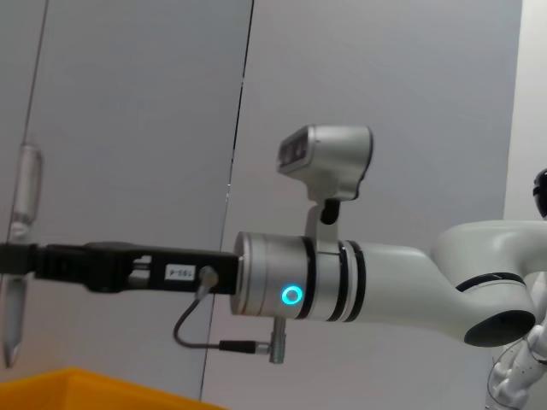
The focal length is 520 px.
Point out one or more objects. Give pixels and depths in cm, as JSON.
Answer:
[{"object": "pen", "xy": [24, 184], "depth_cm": 45.8}]

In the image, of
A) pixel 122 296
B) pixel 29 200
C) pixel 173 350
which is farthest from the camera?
pixel 173 350

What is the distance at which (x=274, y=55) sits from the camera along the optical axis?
0.833 meters

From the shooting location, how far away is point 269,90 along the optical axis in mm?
829

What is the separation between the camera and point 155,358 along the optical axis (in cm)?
68.7

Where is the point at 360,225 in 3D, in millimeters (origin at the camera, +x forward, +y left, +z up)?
(764, -136, -27)

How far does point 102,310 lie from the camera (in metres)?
0.574

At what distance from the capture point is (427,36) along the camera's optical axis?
76.2 centimetres

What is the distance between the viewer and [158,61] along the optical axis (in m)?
0.632

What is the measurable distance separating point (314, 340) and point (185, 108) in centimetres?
38.0

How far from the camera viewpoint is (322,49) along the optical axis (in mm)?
810

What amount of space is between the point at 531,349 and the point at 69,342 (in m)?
1.579

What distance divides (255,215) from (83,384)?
38.6 cm

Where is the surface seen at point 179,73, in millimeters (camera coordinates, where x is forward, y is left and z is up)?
(678, 114, 175)

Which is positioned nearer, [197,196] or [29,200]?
[29,200]

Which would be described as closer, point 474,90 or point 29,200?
point 29,200

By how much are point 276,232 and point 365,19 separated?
1.153ft

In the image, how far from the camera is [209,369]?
2.661 feet
